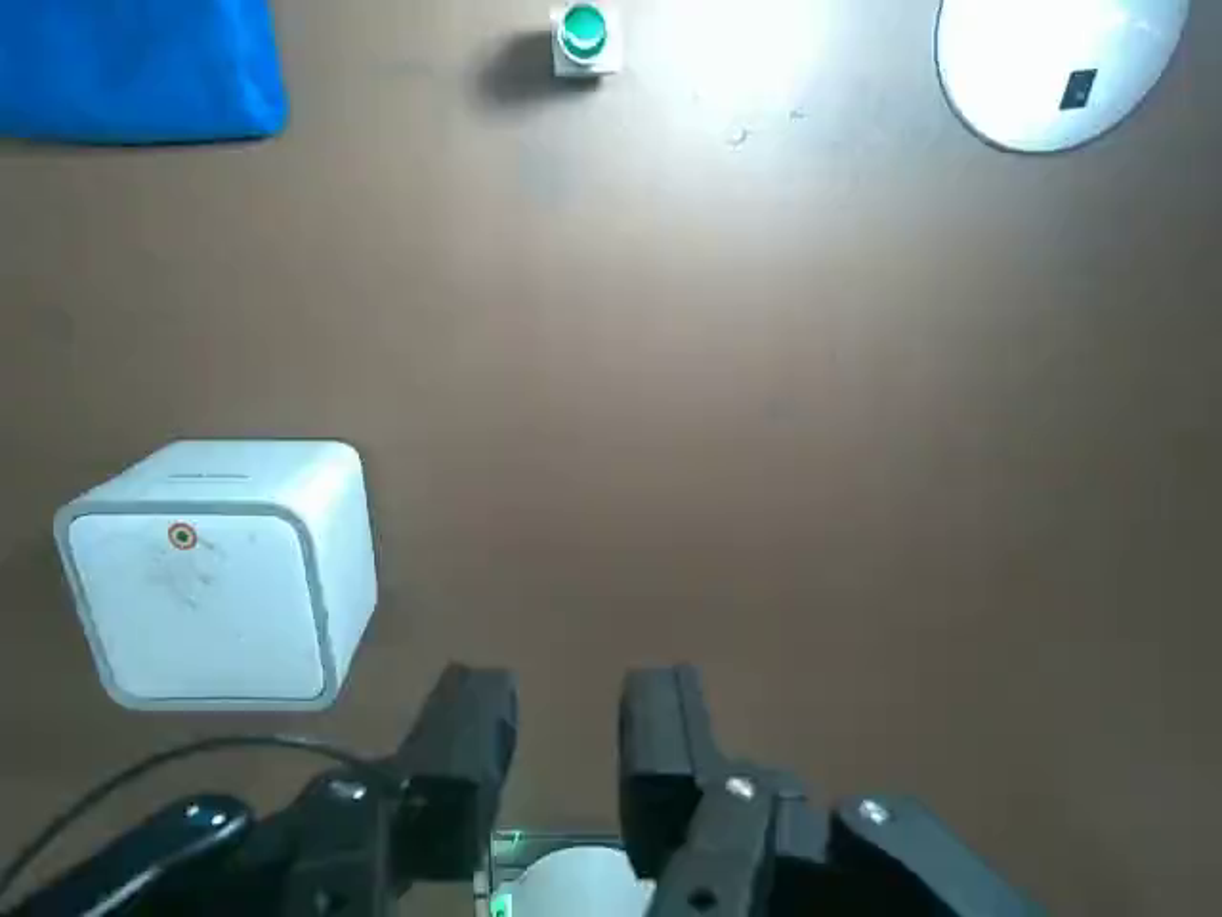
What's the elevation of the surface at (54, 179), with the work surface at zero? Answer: It's 0.000 m up.
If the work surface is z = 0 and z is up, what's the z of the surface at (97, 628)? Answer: Its height is 0.116 m.
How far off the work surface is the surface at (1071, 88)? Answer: It's 0.028 m up.
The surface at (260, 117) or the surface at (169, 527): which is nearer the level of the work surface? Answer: The surface at (260, 117) is lower.
